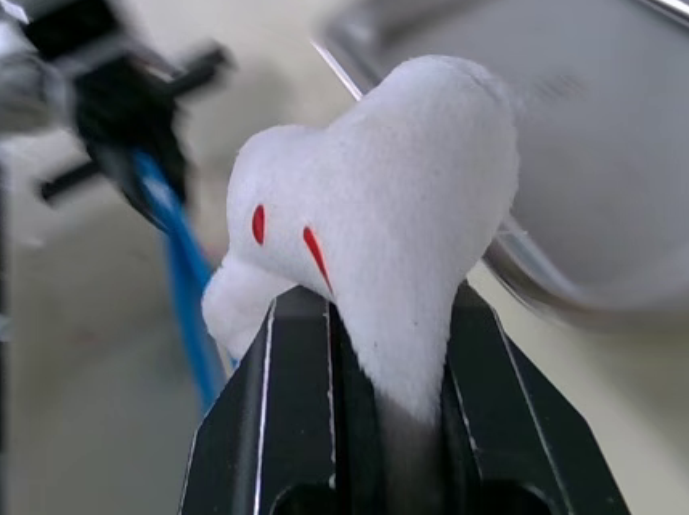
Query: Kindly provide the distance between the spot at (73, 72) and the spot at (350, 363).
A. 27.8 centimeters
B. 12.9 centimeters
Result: A. 27.8 centimeters
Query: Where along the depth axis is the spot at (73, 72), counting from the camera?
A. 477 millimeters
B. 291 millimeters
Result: B. 291 millimeters
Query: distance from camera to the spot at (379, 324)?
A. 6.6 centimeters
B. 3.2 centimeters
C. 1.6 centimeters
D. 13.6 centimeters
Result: A. 6.6 centimeters
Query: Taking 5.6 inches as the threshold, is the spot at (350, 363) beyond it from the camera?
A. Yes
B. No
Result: B. No
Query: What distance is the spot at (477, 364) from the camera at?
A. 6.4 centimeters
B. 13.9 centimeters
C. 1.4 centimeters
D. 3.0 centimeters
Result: A. 6.4 centimeters
